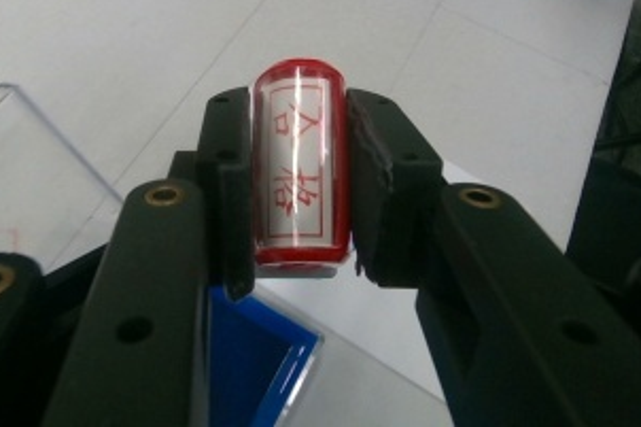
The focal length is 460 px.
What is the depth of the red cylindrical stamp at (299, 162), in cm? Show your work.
Real size ~ 4.9 cm
Endpoints: (296, 60), (303, 270)
Apparent size = sqrt((303 - 296)**2 + (270 - 60)**2) = 210 px
Depth = focal length * real size / apparent size = 460 * 4.9 / 210 = 10.7 cm
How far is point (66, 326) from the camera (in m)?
0.068
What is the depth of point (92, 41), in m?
0.256
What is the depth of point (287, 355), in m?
0.176
